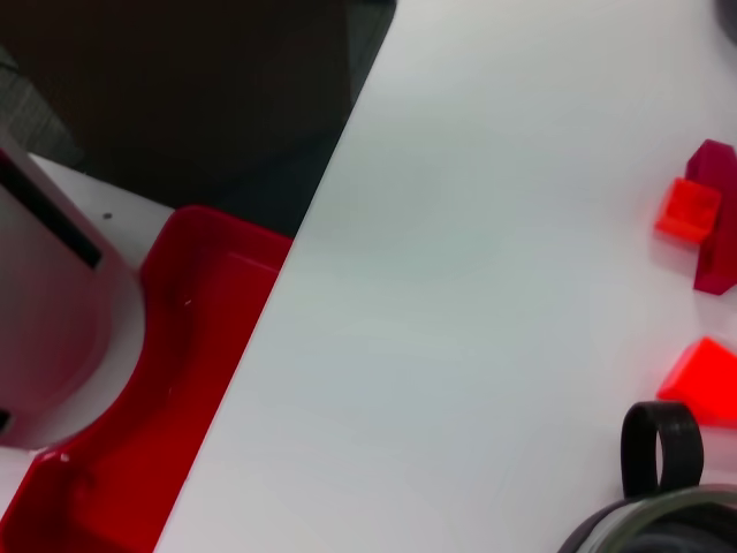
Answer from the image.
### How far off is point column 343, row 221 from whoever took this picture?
245 mm

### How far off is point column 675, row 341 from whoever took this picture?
227 mm

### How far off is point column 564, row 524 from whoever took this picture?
209 mm

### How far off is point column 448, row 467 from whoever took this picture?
216 mm

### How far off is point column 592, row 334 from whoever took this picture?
229 mm

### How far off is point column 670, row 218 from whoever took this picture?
230 mm

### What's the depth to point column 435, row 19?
273 mm

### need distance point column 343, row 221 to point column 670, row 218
109 mm

